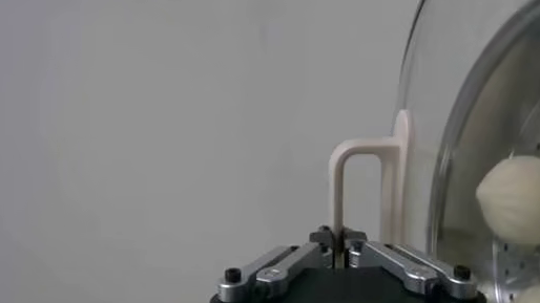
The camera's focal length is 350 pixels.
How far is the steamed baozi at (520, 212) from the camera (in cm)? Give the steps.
Physical span: about 7.5 cm
Edge pixels: (520, 156), (520, 245)
Span in the image = 245 - 156 = 89 px
Distance = focal length * physical span / span in the image = 350 * 7.5 / 89 = 29.5 cm
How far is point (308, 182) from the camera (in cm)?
55.9
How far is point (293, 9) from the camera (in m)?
0.512
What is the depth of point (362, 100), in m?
0.536
